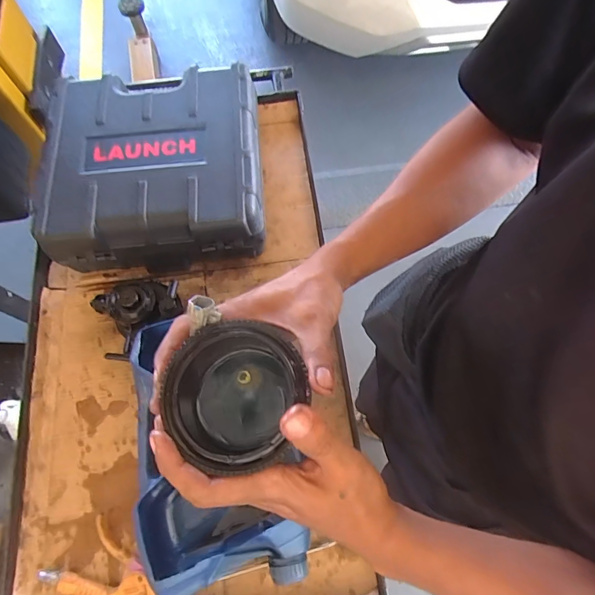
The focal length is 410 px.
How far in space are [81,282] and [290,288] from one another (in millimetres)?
482

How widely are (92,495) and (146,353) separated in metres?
0.219

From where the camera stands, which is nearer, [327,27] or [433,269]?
[433,269]

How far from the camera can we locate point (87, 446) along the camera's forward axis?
0.582m

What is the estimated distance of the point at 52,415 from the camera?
1.924 ft

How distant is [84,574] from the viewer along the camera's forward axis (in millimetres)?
527

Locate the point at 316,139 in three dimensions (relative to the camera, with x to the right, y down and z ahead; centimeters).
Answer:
(7.9, -67.0, 172.5)

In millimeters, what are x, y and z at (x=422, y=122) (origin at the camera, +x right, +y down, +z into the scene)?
(564, -786, 1823)

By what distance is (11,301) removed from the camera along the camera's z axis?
88.0cm

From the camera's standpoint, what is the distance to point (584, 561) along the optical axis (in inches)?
10.96

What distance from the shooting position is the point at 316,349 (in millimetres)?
289

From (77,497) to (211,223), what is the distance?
416 mm

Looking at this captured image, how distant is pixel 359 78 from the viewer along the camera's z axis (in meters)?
1.612

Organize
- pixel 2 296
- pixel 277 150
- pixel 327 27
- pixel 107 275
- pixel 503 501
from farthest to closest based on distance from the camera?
1. pixel 327 27
2. pixel 2 296
3. pixel 277 150
4. pixel 107 275
5. pixel 503 501

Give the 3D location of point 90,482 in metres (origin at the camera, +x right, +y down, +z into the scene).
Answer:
(-0.283, 0.254, 0.555)

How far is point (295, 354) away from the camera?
11.08 inches

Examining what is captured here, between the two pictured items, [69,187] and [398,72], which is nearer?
[69,187]

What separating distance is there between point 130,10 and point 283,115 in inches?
66.48

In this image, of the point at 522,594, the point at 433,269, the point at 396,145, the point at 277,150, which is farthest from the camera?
the point at 396,145

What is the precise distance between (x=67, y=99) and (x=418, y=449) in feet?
2.261

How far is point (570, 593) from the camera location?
0.261m

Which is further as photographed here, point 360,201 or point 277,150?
point 360,201

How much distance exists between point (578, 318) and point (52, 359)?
0.656 meters
